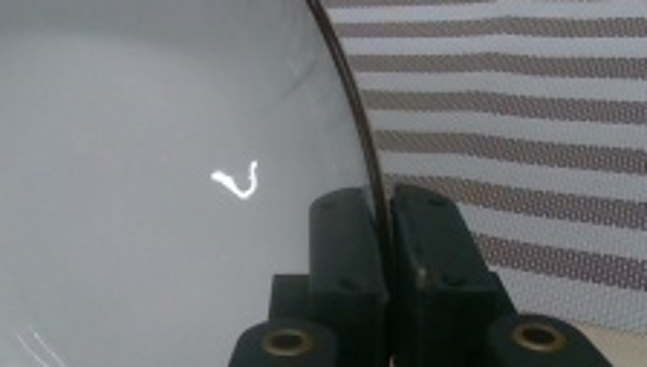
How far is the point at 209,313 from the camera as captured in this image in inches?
6.28

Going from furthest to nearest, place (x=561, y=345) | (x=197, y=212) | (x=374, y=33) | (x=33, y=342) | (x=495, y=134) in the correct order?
(x=374, y=33) → (x=495, y=134) → (x=33, y=342) → (x=197, y=212) → (x=561, y=345)

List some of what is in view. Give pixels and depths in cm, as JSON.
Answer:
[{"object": "plate", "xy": [67, 134], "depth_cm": 16.9}]

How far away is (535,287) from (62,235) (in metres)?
0.154

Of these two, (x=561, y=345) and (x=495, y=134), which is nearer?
(x=561, y=345)

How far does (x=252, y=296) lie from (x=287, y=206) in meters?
0.026

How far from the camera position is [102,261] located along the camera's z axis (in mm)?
171

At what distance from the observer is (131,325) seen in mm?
169

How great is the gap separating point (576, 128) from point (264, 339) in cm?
21.1

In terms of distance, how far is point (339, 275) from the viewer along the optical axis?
0.080 metres

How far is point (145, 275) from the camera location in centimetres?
16.7

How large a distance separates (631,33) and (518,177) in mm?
84

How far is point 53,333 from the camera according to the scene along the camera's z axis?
17.8 cm

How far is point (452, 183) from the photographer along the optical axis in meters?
0.255

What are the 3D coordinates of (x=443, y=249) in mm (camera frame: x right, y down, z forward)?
(16, 9, 84)

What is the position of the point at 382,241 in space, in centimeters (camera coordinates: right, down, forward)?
(0.9, 0.9, 9.8)

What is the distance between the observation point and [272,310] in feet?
0.266

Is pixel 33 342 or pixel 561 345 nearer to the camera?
pixel 561 345
